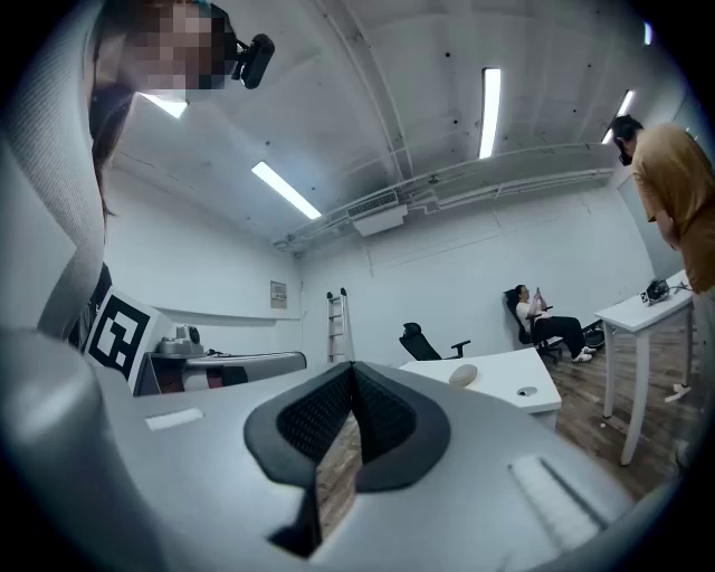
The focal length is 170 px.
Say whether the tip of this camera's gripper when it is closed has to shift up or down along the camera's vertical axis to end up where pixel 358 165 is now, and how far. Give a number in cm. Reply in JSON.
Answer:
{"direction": "up", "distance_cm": 168.8}

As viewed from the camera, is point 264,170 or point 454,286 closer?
point 264,170

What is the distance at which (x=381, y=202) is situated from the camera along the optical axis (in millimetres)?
2333

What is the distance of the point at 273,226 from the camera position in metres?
2.79

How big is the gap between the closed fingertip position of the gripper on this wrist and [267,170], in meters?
2.00

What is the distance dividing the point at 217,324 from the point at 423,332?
9.689 feet

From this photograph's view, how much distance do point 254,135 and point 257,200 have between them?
0.99 meters

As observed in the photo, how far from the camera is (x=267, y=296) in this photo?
270.5 centimetres

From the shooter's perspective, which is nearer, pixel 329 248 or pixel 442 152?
pixel 442 152

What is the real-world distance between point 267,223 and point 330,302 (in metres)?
1.79

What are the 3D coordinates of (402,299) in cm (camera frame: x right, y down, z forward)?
(75.9, 34.5, 265.7)

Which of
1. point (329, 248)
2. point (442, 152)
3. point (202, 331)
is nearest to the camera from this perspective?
point (202, 331)

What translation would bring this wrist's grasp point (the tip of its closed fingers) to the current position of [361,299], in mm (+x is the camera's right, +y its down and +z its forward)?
(107, 322, 2833)

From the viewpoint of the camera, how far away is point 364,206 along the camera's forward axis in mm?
2400

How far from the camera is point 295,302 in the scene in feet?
10.79

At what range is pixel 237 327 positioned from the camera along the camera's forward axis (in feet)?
6.92

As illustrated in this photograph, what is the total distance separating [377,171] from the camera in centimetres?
232.0

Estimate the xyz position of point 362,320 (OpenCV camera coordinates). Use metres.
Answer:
(0.117, 0.712, 2.844)

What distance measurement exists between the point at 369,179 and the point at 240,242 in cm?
232.6

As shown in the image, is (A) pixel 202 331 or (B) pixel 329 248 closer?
(A) pixel 202 331

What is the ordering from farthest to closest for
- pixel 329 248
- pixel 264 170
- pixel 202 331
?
pixel 329 248
pixel 202 331
pixel 264 170

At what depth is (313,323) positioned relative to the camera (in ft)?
10.45

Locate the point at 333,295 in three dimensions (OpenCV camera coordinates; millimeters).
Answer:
(-422, 322, 3180)

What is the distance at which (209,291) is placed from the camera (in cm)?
183.0

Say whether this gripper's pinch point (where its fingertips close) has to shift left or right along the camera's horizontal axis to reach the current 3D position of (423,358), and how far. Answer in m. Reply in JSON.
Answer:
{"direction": "right", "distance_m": 0.701}

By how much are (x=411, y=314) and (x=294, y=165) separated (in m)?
2.76

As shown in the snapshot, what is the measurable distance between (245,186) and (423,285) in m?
3.07
